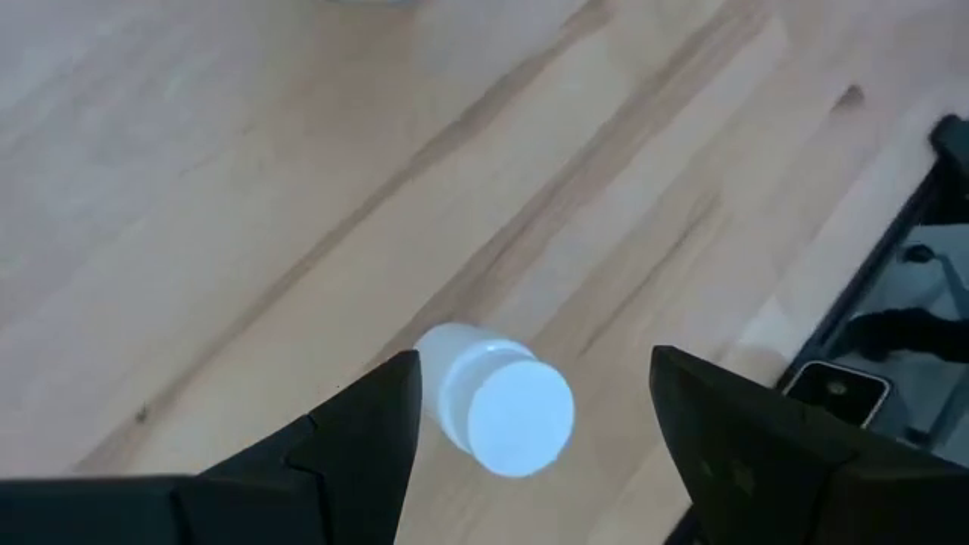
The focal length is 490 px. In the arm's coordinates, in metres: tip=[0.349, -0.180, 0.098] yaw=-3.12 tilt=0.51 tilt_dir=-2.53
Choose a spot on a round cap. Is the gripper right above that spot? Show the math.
Round cap: pixel (523, 406)
Where the gripper would land: (412, 309)
Offset right in the image ≈ 0.014 m
Offset up in the image ≈ -0.021 m
Image right, in the arm's axes = (cos(yaw), sin(yaw)) = (cos(-3.12), sin(-3.12)) = (-1.000, -0.022)
Image up, in the arm's axes = (-sin(yaw), cos(yaw)) = (0.022, -1.000)
Move = offset right × image right + offset up × image up = 0.014 × (-1.000, -0.022) + (-0.021) × (0.022, -1.000) = (-0.014, 0.021) m
Target = tip + move = (0.349, -0.180) + (-0.014, 0.021) = (0.335, -0.159) m
Distance to move = √((-0.014)² + 0.021²) = 0.025 m
Lined up (within 0.02 m)? 0.025 ≥ 0.02, so no
